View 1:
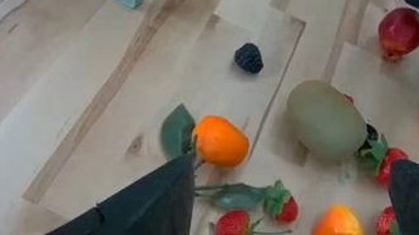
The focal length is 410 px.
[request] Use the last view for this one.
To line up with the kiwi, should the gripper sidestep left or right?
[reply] right
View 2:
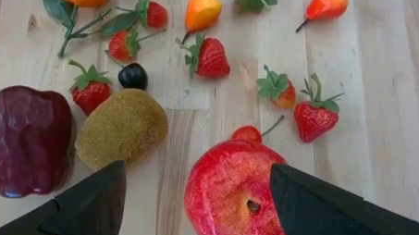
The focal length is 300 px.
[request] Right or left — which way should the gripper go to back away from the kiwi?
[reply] right
